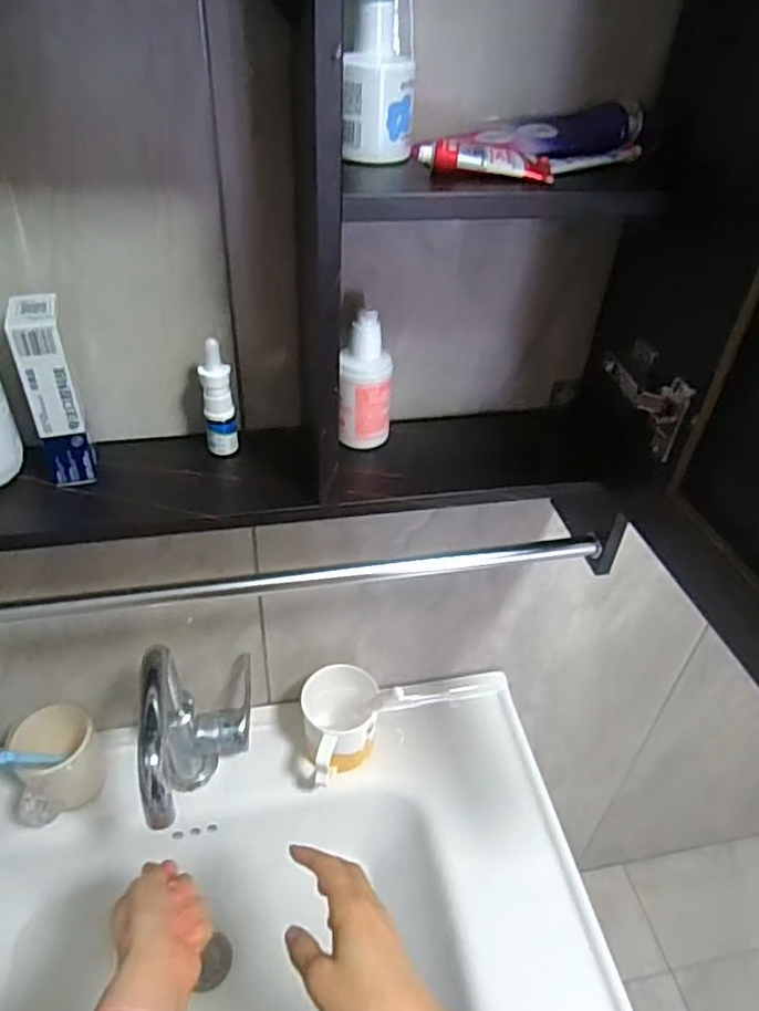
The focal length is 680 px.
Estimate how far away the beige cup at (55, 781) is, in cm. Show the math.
Edges: (49, 705), (49, 823)
Real span ≈ 12.6 cm
Span in the image = 823 - 705 = 118 px
Depth = focal length * real span / span in the image = 680 * 12.6 / 118 = 72.6 cm
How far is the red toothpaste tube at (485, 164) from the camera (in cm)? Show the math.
Edges: (416, 152), (550, 167)
Real span ≈ 8.1 cm
Span in the image = sqrt((550 - 416)^2 + (167 - 152)^2) = 135 px
Depth = focal length * real span / span in the image = 680 * 8.1 / 135 = 40.8 cm
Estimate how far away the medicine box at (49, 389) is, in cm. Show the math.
Edges: (23, 295), (73, 487)
Real span ≈ 14.2 cm
Span in the image = sqrt((73 - 23)^2 + (487 - 295)^2) = 198 px
Depth = focal length * real span / span in the image = 680 * 14.2 / 198 = 48.8 cm
